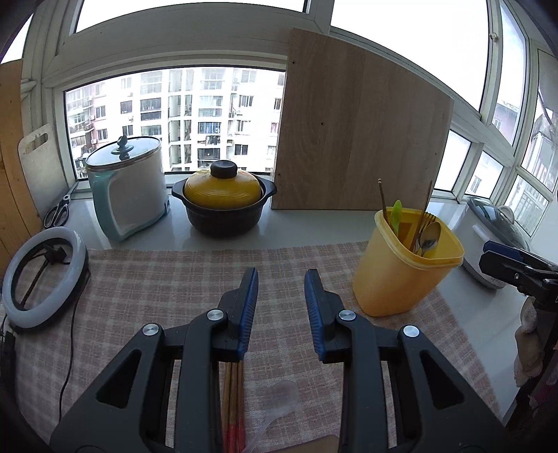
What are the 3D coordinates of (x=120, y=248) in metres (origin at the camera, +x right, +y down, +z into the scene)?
(-0.293, 0.053, 0.313)

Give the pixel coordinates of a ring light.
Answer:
(45, 275)

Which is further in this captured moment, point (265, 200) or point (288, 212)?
point (288, 212)

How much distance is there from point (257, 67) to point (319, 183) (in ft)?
1.02

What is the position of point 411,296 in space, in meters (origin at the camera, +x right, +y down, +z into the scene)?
(0.188, 0.109, 0.249)

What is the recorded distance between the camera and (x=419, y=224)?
0.29m

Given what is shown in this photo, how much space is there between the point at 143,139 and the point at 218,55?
24.0 cm

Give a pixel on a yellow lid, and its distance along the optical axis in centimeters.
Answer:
(223, 199), 34.4 centimeters

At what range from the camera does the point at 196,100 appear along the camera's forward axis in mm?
429

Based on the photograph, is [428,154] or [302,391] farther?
[428,154]

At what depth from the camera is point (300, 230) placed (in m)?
0.45

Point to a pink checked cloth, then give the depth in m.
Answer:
[174, 279], 0.294 m

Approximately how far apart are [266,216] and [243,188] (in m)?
0.12

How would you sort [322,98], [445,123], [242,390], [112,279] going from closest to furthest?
[242,390], [112,279], [322,98], [445,123]

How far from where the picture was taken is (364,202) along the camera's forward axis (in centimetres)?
54.4

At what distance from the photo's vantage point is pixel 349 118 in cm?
41.9

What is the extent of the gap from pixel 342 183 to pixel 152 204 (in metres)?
0.42

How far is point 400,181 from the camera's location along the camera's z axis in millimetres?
538

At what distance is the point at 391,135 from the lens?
1.511 ft

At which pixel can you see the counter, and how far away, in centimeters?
[314,227], 46.3 centimeters

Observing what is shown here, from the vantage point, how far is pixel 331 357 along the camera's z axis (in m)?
0.07

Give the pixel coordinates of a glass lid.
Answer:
[139,150]

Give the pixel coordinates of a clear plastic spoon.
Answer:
(279,404)
